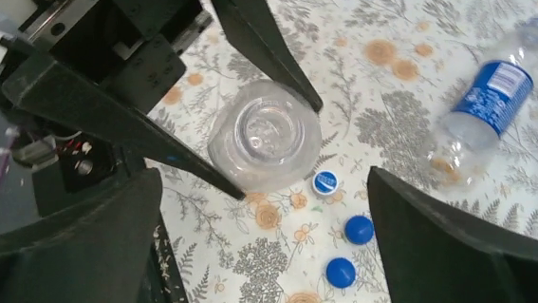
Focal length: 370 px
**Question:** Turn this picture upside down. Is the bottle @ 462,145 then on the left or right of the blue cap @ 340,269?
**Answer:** left

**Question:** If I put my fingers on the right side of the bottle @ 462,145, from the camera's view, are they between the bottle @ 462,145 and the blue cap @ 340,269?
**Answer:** no

